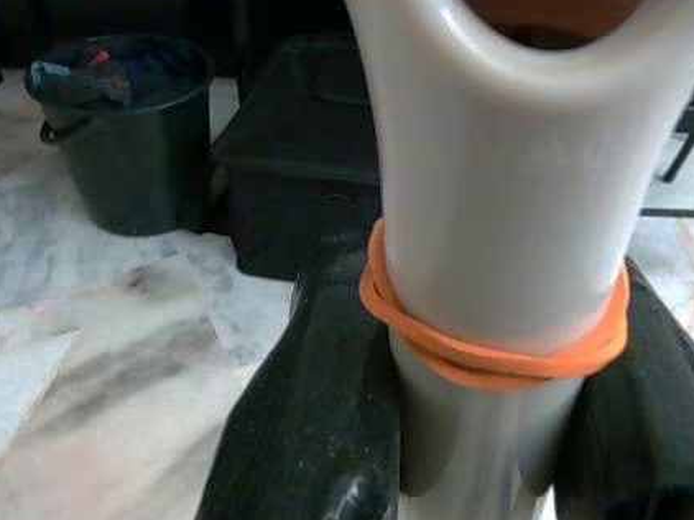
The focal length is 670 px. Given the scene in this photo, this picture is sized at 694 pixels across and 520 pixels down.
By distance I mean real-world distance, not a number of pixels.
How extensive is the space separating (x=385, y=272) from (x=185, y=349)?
3.167ft

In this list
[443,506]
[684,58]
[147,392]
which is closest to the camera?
[684,58]

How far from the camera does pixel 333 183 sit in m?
0.946

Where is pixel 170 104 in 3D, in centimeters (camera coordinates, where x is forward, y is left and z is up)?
(100.2, 25.9, 23.0)

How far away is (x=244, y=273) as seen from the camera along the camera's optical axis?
43.24 inches

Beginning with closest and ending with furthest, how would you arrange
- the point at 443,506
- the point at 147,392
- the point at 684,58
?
the point at 684,58 → the point at 443,506 → the point at 147,392

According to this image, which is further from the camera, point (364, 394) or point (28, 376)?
point (28, 376)

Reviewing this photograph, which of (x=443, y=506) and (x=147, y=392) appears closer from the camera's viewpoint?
(x=443, y=506)

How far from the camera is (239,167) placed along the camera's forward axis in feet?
3.131

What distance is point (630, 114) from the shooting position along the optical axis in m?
0.055

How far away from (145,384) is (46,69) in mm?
501

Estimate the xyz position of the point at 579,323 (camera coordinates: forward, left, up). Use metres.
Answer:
(0.059, -0.021, -0.006)

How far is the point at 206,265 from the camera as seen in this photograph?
3.630 ft

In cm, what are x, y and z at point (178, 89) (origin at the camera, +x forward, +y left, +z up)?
(104.6, 25.9, 26.3)

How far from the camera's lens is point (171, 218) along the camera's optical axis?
3.750ft

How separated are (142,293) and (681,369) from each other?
1.058 m

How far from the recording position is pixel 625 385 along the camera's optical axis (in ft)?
0.192

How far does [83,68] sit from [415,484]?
1.103m

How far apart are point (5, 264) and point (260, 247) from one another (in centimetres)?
40.1

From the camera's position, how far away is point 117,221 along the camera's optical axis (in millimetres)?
1128

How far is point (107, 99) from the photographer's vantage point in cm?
101.2
